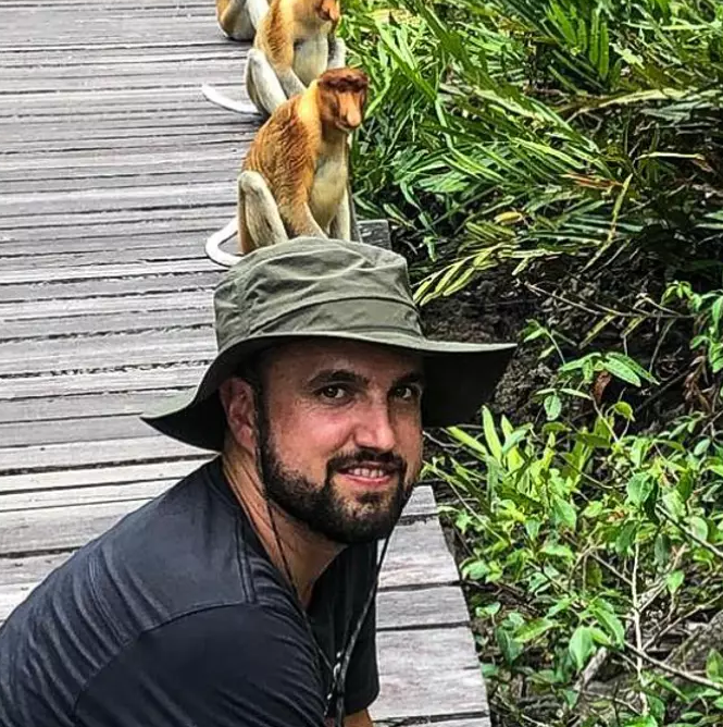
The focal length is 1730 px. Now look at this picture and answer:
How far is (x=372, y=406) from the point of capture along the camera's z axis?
184cm

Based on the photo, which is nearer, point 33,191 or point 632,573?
point 632,573

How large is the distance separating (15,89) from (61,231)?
1.88 m

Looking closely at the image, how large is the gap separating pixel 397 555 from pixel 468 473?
735 mm

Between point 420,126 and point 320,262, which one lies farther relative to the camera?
point 420,126

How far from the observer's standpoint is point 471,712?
9.62 feet

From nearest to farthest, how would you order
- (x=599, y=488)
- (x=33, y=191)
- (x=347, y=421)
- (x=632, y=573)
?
1. (x=347, y=421)
2. (x=632, y=573)
3. (x=599, y=488)
4. (x=33, y=191)

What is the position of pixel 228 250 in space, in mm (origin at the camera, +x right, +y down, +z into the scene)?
(-391, -331, 5085)

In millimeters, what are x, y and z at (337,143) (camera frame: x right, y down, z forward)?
(-63, -580, 4542)

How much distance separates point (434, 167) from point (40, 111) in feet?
5.49

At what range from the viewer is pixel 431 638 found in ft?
10.4

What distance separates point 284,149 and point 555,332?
1520 millimetres

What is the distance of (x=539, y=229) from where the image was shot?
564 centimetres

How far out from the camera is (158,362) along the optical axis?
14.5ft

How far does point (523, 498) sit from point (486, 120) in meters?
2.83

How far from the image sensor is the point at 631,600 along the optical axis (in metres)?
3.45

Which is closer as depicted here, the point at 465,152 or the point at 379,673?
the point at 379,673

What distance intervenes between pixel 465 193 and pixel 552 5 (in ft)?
2.60

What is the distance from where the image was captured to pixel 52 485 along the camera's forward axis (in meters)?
3.75

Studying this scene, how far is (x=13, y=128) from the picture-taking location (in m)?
6.59

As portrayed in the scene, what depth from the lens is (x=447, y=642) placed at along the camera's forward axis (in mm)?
3143

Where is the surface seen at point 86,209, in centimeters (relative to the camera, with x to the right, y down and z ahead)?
(-90, -51, 566)

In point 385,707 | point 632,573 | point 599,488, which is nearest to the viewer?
point 385,707
